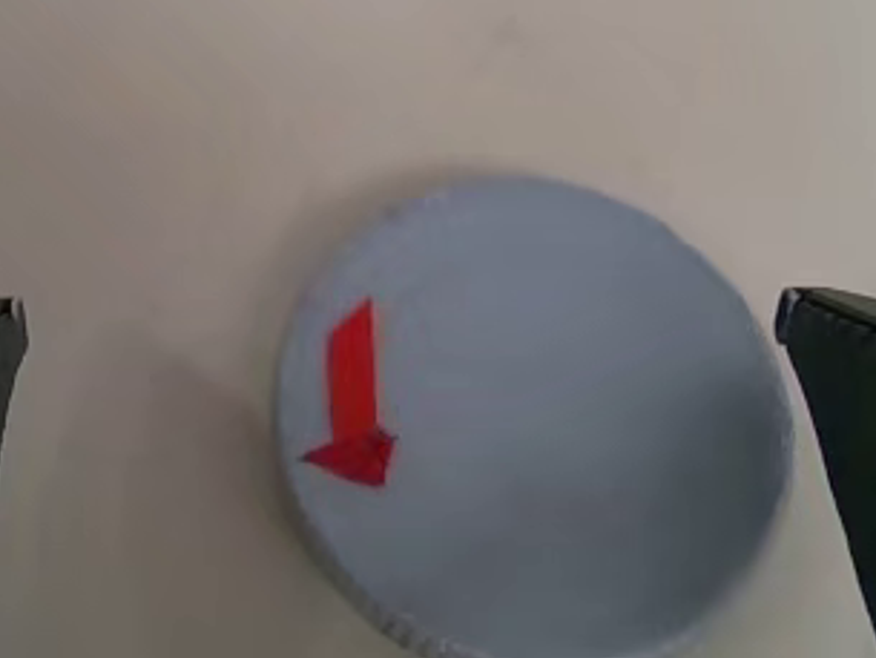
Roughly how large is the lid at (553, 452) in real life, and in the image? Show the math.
True size ≈ 4.9 cm
Edge pixels: (331, 261), (721, 596)
Size in pixels = √((721 - 331)² + (596 - 261)²) = 514 px
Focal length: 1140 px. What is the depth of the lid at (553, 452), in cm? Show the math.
Depth = focal length × true size / size in pixels = 1140 × 4.9 / 514 = 10.9 cm
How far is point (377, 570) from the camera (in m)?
0.103
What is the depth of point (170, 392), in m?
0.120
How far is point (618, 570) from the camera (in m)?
0.103
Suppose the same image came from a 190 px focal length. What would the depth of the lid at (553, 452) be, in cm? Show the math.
Depth = focal length × true size / size in pixels = 190 × 4.9 / 514 = 1.8 cm
